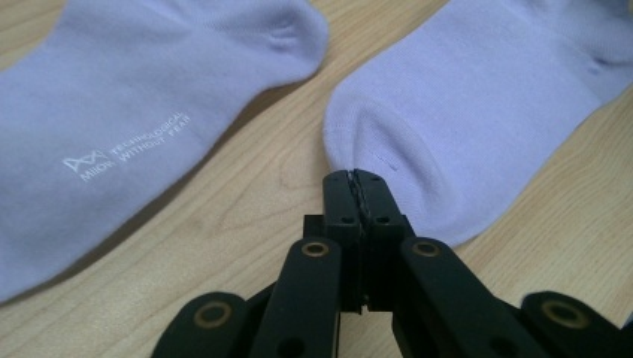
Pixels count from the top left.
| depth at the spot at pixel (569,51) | 163 millimeters |
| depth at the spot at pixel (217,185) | 123 millimeters |
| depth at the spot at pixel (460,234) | 112 millimeters |
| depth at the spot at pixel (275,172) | 128 millimeters |
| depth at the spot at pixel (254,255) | 117 millimeters |
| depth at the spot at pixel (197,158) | 121 millimeters |
